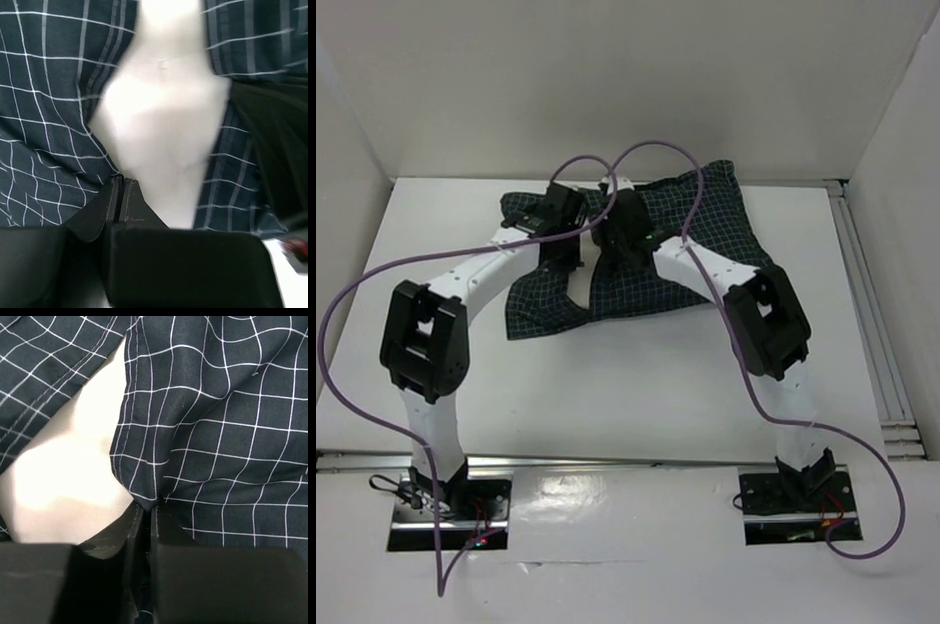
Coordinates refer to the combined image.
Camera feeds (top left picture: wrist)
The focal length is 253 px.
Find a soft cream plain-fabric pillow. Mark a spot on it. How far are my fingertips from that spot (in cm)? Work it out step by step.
Where the fingertips would meet: pixel (120, 184), depth ~ 14.9 cm
Soft cream plain-fabric pillow: pixel (164, 128), depth ~ 14.4 cm
Forward = object depth - fingertip depth = 14.4 - 14.9 = -0.5 cm
Right of the fingertips ~ 2.4 cm
Down from the fingertips ~ -3.2 cm
Straight-line distance = sqrt(forward**2 + right**2 + down**2) = sqrt((-0.5)**2 + 2.4**2 + (-3.2)**2) = 4.0 cm
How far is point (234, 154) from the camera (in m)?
0.148
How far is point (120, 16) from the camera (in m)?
0.116
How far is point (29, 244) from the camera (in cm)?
3.2
